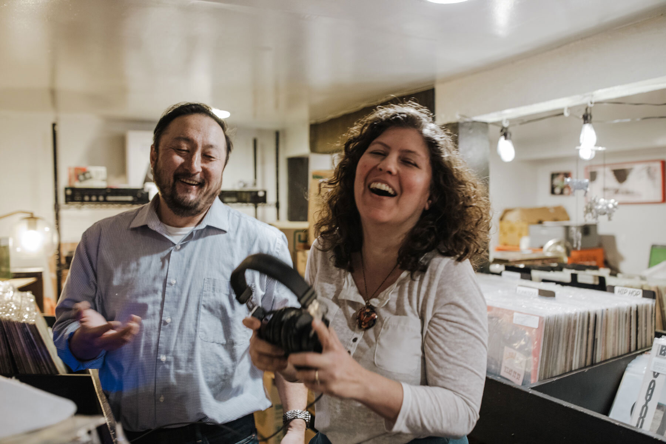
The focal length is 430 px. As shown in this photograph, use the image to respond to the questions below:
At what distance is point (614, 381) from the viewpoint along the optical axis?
201 cm

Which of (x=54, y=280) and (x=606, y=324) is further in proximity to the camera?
(x=54, y=280)

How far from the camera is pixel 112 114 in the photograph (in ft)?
16.7

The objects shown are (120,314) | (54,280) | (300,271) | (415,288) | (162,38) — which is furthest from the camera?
(54,280)

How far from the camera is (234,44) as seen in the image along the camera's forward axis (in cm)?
257

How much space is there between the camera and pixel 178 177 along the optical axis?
1.37m

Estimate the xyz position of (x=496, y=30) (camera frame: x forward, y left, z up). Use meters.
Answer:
(2.26, -0.86, 1.00)

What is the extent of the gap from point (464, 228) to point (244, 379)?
2.65 ft

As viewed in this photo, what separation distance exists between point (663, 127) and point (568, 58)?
418 centimetres

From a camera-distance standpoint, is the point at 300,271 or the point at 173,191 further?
the point at 300,271

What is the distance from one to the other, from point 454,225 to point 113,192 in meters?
4.78

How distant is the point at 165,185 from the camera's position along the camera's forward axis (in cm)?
139

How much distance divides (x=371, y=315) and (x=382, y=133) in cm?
51

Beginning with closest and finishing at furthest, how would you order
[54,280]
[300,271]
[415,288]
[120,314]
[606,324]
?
1. [415,288]
2. [120,314]
3. [606,324]
4. [300,271]
5. [54,280]

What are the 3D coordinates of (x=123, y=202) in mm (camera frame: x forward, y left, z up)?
(4984, 2425, 220)

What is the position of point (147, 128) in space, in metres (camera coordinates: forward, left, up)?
(5.61, 2.41, 1.21)

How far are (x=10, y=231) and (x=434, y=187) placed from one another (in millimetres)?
5776

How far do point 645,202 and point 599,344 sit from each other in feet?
18.3

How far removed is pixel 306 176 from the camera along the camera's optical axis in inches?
245

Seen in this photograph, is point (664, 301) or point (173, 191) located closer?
point (173, 191)

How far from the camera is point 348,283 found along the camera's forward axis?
3.78ft

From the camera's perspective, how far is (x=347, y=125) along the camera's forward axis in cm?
432

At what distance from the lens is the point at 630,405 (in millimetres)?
1911
